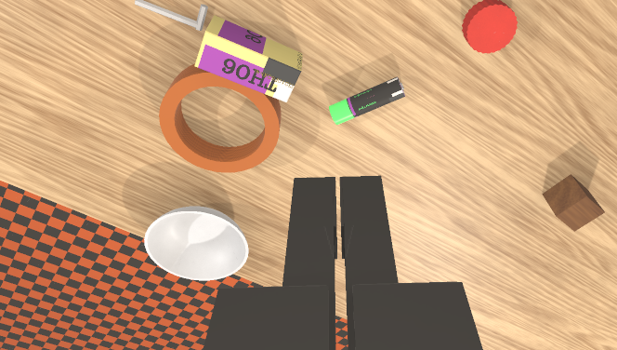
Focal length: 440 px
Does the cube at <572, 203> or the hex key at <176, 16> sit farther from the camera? The cube
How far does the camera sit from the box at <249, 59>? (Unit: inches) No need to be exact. 13 inches
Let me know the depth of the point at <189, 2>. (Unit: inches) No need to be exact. 13 inches
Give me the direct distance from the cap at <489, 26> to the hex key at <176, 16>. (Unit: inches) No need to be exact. 10 inches
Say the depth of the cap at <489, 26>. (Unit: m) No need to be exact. 0.33 metres
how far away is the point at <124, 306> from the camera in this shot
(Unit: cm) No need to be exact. 161 centimetres
